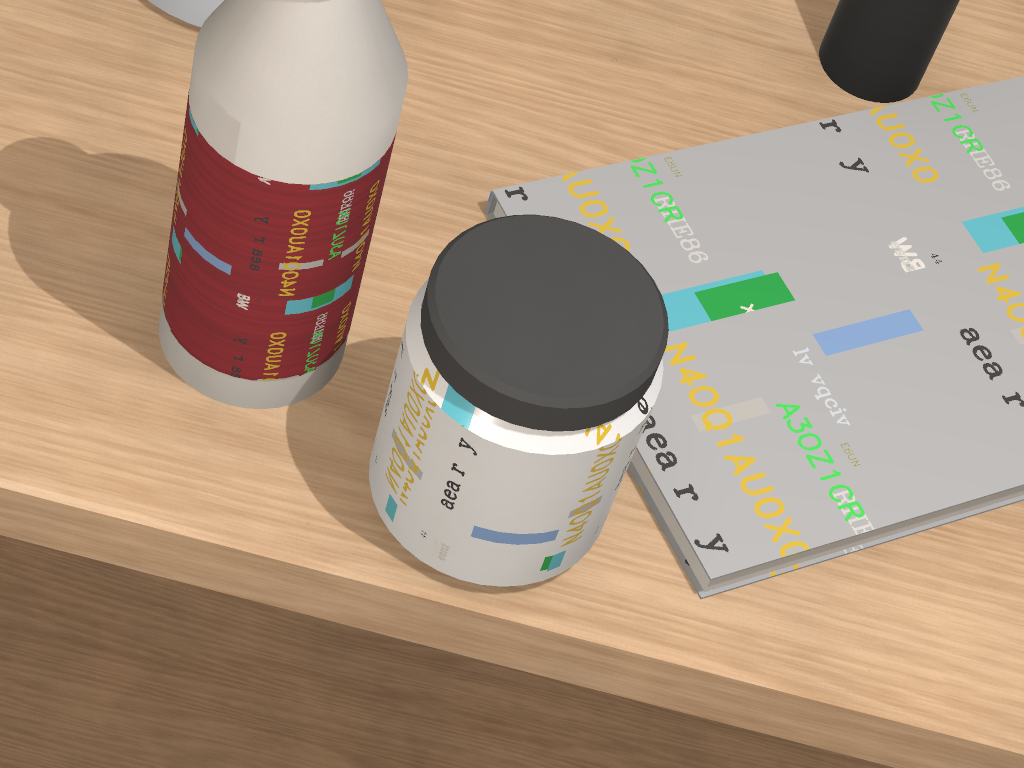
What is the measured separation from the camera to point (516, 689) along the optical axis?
1.418m

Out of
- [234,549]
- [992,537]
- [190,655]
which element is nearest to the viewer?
[234,549]

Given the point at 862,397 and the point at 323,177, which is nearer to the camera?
the point at 323,177

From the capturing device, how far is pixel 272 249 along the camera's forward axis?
0.671m

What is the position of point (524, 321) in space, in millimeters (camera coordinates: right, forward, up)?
(4, 650, 18)

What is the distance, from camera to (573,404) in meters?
0.637

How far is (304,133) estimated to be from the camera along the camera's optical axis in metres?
0.634

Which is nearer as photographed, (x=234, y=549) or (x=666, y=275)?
(x=234, y=549)

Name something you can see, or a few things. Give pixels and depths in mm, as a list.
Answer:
- jar (517, 399): 635 mm

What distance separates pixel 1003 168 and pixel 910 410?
0.128 metres

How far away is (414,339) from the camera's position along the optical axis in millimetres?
661

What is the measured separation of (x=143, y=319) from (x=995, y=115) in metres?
0.334

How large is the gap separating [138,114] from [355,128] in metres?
0.182

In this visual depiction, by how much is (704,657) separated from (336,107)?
0.207 m

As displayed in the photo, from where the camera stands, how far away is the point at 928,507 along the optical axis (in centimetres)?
74.8

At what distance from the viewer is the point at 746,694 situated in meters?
0.715

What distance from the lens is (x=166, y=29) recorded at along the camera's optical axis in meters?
0.825

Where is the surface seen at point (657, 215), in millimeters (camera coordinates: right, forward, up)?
(50, 802, 58)
